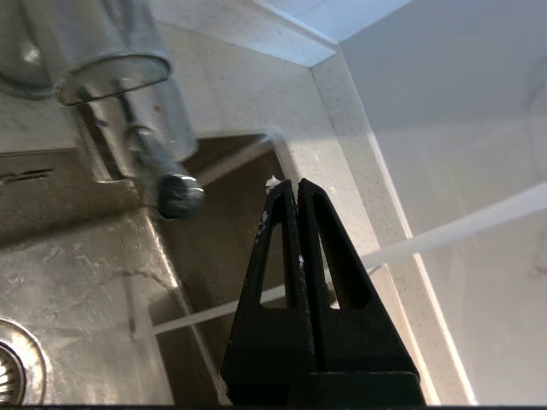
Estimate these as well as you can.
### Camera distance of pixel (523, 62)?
roughly 0.430 meters

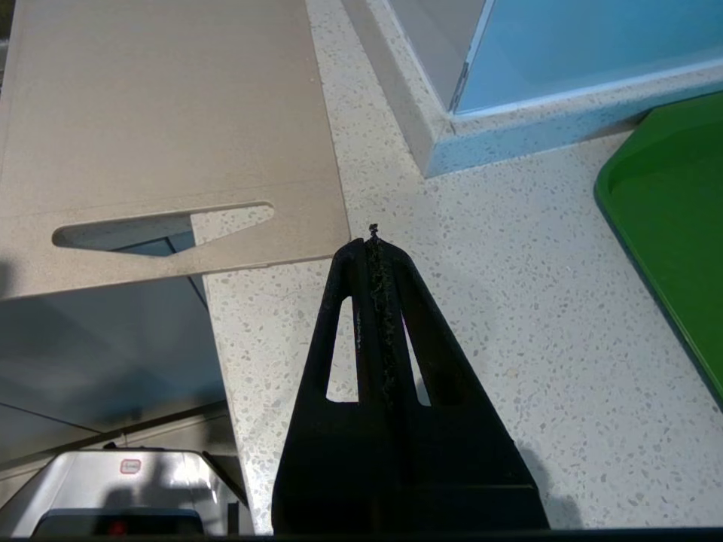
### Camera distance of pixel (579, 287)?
roughly 0.335 meters

